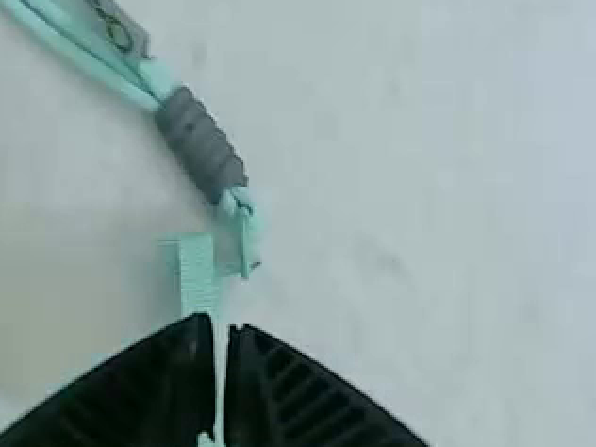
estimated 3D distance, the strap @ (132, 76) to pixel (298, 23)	54mm
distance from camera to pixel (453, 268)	262mm
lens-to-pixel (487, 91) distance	262mm
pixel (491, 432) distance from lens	261mm
